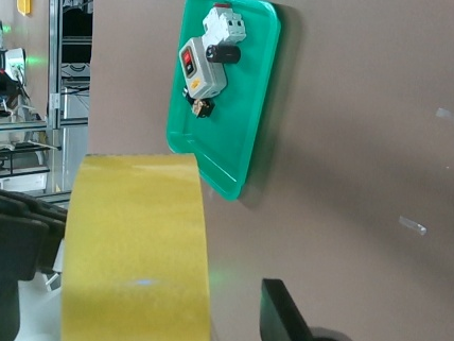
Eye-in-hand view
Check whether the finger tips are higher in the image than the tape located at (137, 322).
Yes.

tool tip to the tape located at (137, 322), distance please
3.1 cm away.

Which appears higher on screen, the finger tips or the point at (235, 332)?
The finger tips are higher in the image.

